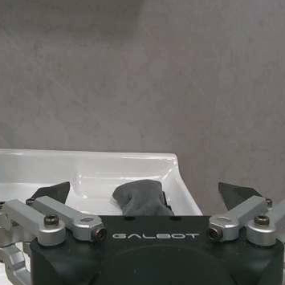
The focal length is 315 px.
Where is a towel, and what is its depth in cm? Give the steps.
Position in the image: (137, 201)
Opposite edges: (113, 198), (165, 197)
Apparent size = sqrt((165 - 113)^2 + (198 - 197)^2) = 52 px
Physical size: about 9.8 cm
Distance = focal length * physical size / apparent size = 315 * 9.8 / 52 = 59.4 cm
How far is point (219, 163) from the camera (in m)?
0.735
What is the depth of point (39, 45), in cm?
62.4
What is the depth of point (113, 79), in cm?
65.8
